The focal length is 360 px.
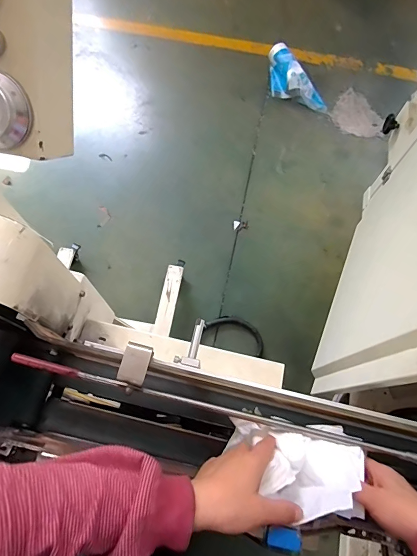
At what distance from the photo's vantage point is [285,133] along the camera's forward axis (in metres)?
1.491

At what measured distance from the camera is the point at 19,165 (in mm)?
1388

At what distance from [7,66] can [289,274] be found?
1061 mm

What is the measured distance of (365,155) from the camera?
143.2cm

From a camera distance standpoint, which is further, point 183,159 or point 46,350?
point 183,159

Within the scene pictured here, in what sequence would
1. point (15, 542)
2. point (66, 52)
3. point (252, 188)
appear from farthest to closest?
point (252, 188) → point (66, 52) → point (15, 542)

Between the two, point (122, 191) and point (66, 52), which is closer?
point (66, 52)

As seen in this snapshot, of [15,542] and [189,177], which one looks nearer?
[15,542]

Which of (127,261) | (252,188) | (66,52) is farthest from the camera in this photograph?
(252,188)

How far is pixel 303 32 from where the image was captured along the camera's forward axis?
5.573ft

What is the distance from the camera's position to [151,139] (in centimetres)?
147.7

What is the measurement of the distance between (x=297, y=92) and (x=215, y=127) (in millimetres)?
377

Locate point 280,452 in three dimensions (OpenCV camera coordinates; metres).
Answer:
(0.079, 0.192, 0.392)

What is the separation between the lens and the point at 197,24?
1.792 m

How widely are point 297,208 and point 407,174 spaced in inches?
20.57

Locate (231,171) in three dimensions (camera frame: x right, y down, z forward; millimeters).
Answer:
(93, -424, 1425)

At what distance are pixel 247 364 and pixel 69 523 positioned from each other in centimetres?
40.5

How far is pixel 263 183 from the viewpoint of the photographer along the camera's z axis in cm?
142.5

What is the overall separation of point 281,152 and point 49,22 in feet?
4.023

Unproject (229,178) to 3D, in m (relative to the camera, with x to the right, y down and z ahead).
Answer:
(0.081, -0.394, 1.410)

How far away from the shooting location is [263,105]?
153.2cm

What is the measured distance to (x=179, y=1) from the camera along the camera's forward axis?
1.796m

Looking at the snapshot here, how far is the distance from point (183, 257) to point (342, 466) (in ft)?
3.111
